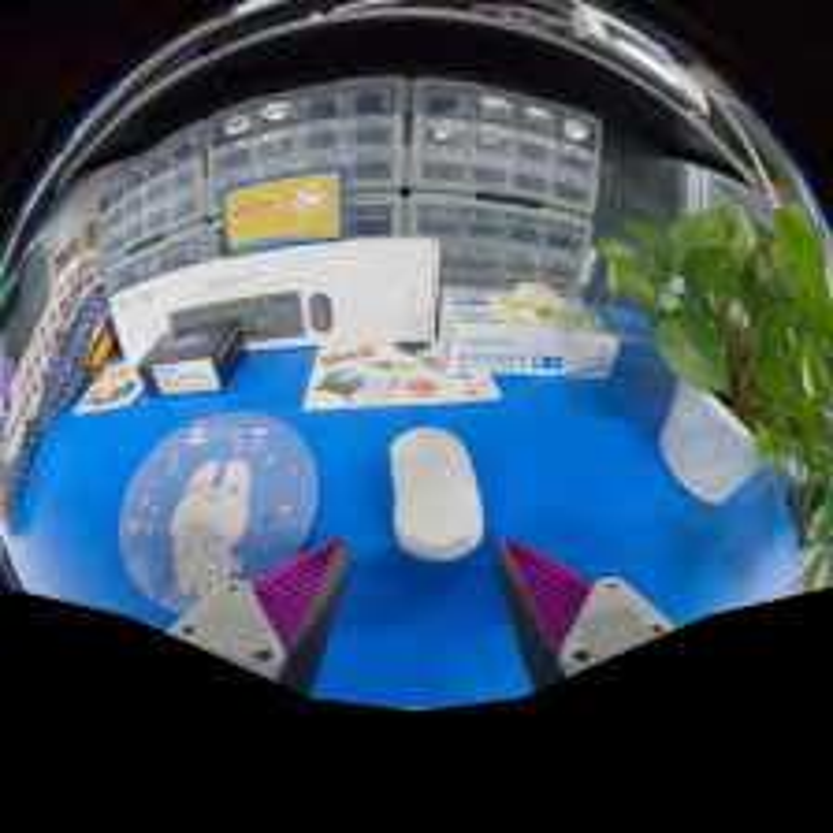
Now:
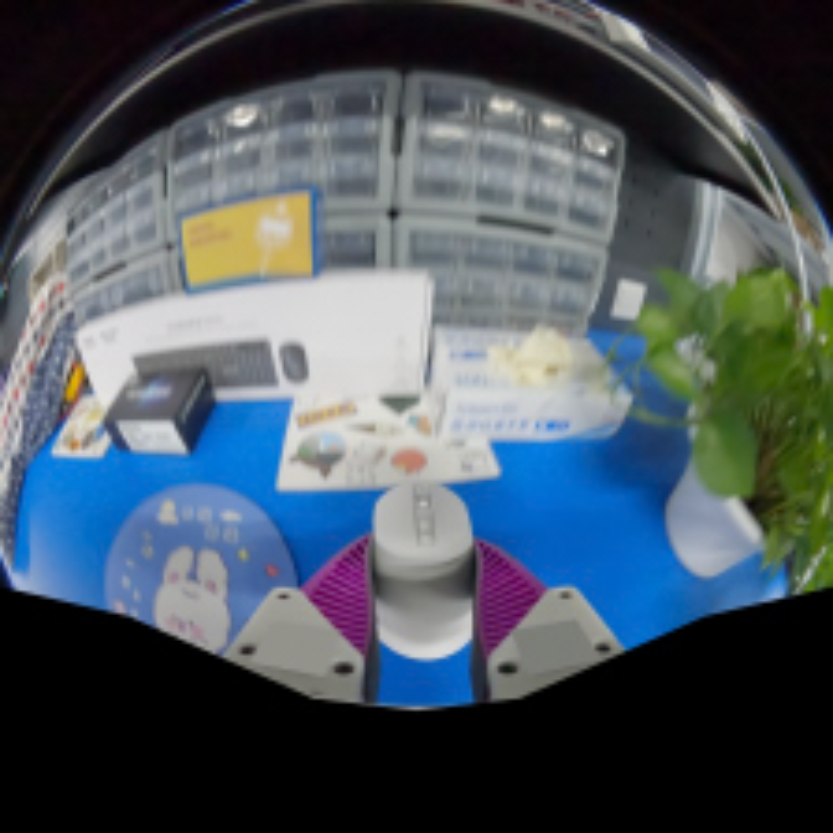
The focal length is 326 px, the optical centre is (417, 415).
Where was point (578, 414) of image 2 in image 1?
[570, 352]
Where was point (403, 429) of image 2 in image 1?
[416, 366]
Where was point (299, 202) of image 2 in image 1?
[329, 179]
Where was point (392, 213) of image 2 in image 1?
[404, 192]
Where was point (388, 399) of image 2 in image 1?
[402, 345]
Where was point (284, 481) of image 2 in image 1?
[310, 404]
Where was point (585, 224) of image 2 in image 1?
[570, 199]
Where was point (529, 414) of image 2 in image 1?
[526, 349]
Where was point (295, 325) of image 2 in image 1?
[323, 280]
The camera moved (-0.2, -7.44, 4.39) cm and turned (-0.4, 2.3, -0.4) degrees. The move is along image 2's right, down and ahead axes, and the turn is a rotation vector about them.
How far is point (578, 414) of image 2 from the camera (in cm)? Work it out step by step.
Same point in image 1: (570, 352)
Lens distortion: too large to triangulate
Estimated depth ≈ 31.5 cm
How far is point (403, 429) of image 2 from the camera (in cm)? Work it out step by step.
Same point in image 1: (416, 366)
Lens distortion: small
Without the rotation = (416, 366) rotated by (0.4, -2.3, 0.4) degrees = (403, 364)
Shift in y = 364 - 429 = -65 px
Pixels from centre = 364 - 415 = -51 px
Depth = (focal length × move down - pixels from centre × move ahead) / shift = (326 × (-7.44) - (-51) × 4.39) / (-65) = (-2425.44 - (-223.89)) / (-65) = -2201.55 / (-65) = 33.9 cm
